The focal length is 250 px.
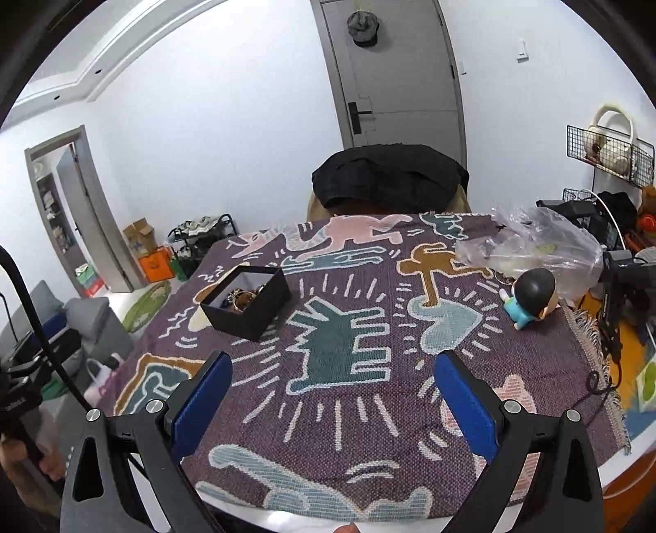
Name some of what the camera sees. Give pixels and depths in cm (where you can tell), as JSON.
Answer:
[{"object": "crumpled clear plastic bag", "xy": [533, 242]}, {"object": "patterned purple cloth", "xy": [340, 340], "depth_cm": 34.1}, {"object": "black open box", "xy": [250, 313], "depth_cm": 34.8}, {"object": "small black-headed figurine", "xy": [529, 299], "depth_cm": 24.4}]

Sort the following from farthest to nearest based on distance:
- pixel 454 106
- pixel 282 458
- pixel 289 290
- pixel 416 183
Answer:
pixel 454 106
pixel 416 183
pixel 289 290
pixel 282 458

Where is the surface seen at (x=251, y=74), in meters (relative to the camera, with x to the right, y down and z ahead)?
(-0.577, -1.487, 1.276)

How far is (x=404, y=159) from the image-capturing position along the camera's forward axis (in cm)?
70.4

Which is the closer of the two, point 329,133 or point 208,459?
point 208,459

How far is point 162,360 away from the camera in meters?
0.356

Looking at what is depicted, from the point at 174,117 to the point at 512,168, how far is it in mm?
2399

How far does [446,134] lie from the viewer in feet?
4.680

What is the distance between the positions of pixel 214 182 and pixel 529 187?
213.1cm

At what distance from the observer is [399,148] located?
2.402 feet

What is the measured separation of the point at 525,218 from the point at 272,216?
185.5cm

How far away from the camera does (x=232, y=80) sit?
1.299 metres

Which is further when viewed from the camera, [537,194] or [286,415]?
[537,194]

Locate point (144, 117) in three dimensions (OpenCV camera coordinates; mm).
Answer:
(-1673, -1475, 1409)

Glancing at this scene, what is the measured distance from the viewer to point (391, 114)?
140.1 cm

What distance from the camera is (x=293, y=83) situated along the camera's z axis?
1326 mm

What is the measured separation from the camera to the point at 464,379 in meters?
0.083

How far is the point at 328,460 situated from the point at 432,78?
1.960 meters
